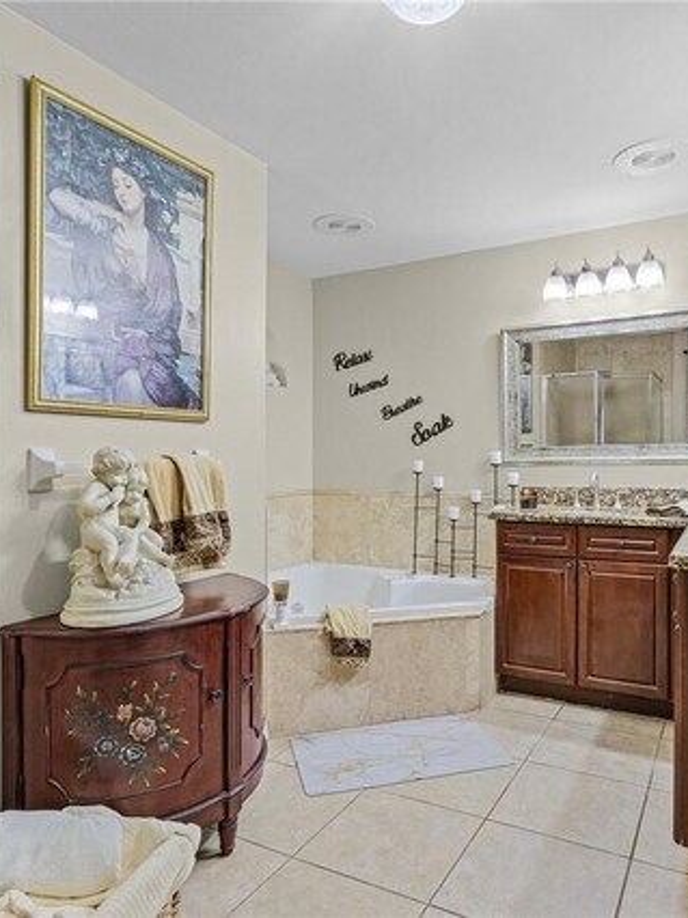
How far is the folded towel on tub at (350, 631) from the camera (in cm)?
262.3
